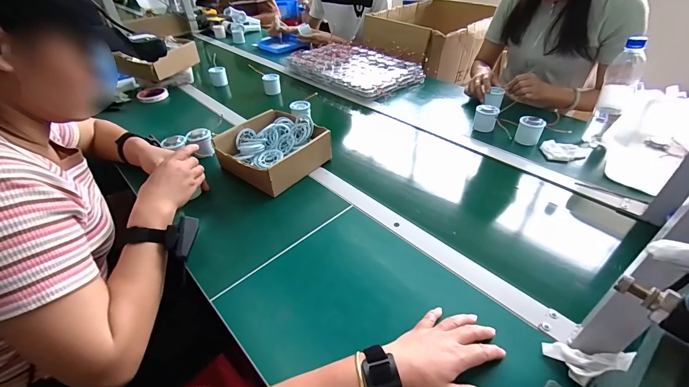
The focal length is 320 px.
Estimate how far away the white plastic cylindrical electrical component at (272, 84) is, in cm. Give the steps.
Opposite edges: (271, 73), (271, 95)
Real size ~ 7.3 cm
Apparent size = 95 - 73 = 22 px
Distance = focal length * real size / apparent size = 320 * 7.3 / 22 = 106.2 cm
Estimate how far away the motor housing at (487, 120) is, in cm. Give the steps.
Opposite edges: (488, 105), (483, 132)
Real size ~ 7.3 cm
Apparent size = sqrt((488 - 483)**2 + (132 - 105)**2) = 27 px
Distance = focal length * real size / apparent size = 320 * 7.3 / 27 = 86.5 cm
